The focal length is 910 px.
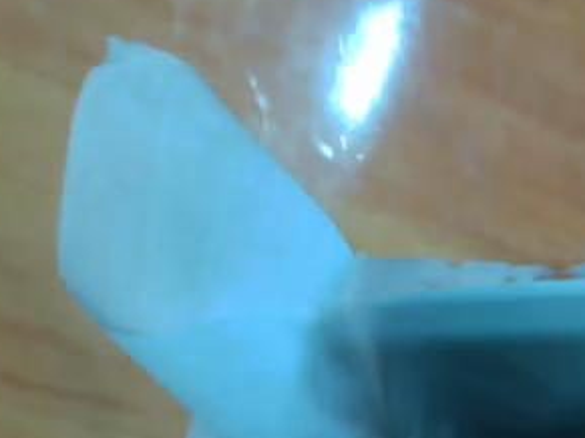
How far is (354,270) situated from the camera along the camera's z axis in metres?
0.28

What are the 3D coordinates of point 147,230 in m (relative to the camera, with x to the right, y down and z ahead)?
(-0.042, 0.003, 0.271)

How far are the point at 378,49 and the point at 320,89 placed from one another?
0.071ft

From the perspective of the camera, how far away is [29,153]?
0.29 metres

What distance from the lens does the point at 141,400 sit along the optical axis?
0.953 ft

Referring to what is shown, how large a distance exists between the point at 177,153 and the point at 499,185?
0.323 ft

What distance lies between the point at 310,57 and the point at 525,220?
0.08 metres

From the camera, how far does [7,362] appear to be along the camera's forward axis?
29.3 centimetres

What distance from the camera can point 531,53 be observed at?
0.915 ft

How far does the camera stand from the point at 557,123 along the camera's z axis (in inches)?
10.98

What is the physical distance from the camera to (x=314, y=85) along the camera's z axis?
0.28 meters

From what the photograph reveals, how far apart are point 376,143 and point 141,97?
0.07 m

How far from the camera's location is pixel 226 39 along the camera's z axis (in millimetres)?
285

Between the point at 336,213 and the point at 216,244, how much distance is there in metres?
0.04

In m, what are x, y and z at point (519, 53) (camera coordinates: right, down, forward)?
(0.070, -0.051, 0.279)

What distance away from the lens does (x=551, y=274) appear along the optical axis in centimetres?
27.9

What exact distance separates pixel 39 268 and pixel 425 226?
0.12 metres

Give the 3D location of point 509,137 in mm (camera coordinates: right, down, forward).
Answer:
(67, -25, 280)
